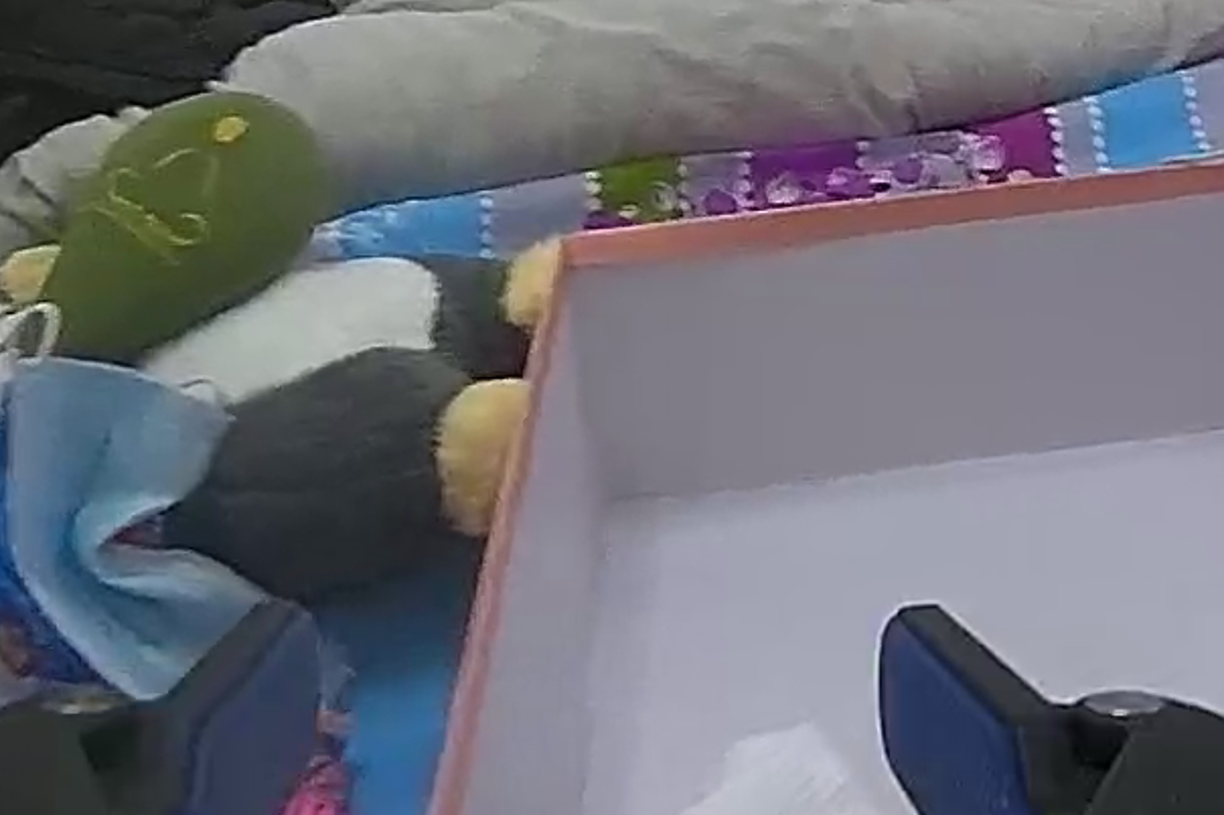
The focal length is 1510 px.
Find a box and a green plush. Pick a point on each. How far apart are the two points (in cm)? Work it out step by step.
Box: at (1208, 436), depth ≈ 56.7 cm
Green plush: at (207, 199), depth ≈ 56.6 cm
Offset in the image plane ≈ 40.5 cm
Depth offset = 56.7 − 56.6 = 0.1 cm
Distance = √(offset in the image plane² + depth offset²) = √(40.5² + 0.1²) = 40.5 cm
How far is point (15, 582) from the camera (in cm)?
46.5
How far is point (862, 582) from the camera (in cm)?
53.5
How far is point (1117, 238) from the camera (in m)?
0.538
